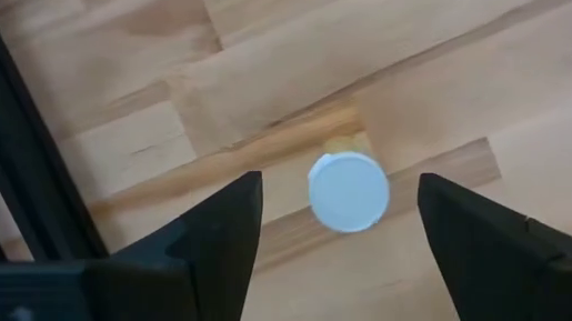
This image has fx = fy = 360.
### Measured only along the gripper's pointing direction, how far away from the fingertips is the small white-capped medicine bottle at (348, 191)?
7 mm

